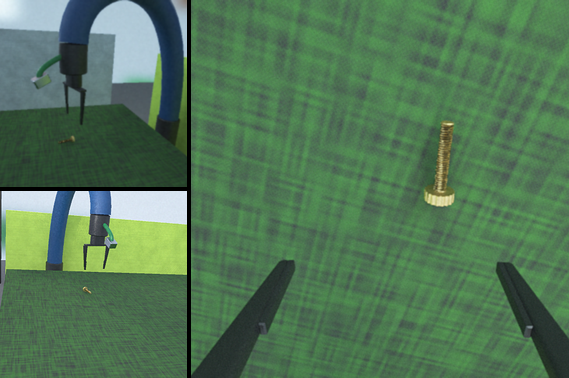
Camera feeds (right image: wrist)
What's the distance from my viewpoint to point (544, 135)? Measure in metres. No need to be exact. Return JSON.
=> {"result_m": 0.20}
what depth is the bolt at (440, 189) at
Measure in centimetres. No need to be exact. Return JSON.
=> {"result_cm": 21}
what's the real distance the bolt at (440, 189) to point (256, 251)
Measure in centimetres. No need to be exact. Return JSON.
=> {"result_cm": 14}
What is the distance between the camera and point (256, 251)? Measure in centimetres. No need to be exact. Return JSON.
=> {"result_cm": 25}
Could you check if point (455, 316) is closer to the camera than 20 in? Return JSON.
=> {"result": true}
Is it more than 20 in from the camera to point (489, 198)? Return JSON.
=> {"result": false}
